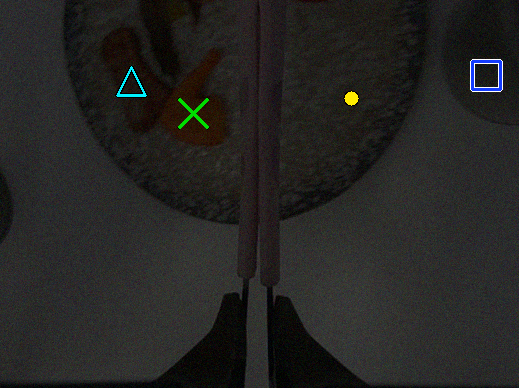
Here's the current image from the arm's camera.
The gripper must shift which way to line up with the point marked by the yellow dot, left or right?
right

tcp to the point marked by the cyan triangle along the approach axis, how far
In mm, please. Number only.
242

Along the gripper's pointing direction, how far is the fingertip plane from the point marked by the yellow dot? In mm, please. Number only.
210

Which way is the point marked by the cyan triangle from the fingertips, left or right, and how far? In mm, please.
left: 105

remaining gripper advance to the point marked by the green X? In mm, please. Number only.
207

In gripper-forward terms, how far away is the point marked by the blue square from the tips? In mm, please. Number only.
124

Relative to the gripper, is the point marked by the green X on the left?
yes

